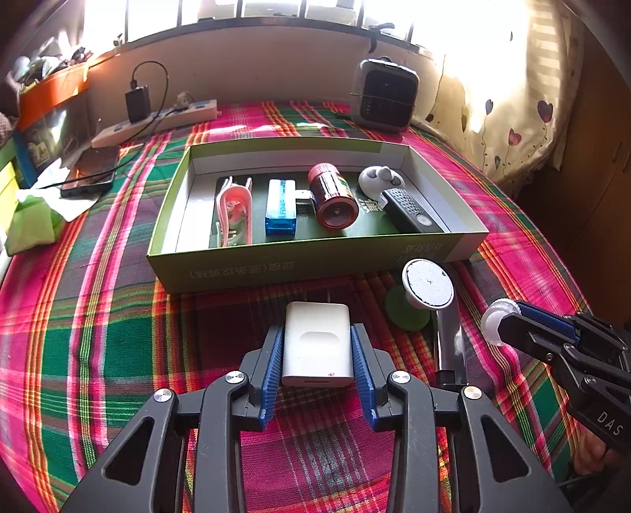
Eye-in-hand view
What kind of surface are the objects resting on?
They are on a surface covered with a colourful plaid cloth.
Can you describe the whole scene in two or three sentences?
A black gripper with blue pads holds a small white block in front of a shallow green box with a pale interior. The box contains several small items, including a dark remote, a reddish bottle and a blue-and-white object. Behind it are a power strip, a dark boxy device, a bright window and a patterned curtain.
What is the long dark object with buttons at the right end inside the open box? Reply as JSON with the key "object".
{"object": "remote control"}
Straight-line distance, the spot at column 504, row 382 to the green box seen at column 316, row 261?
15.8 cm
What's the as-the-crow-flies distance from the white charger block seen at column 318, row 343 to the power strip seen at column 158, row 120?
44.3 cm
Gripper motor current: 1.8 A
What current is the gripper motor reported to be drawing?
1.8 A
Am I right that the red bottle seen at column 333, row 195 is closer to the camera than the power strip seen at column 158, row 120, or not?
yes
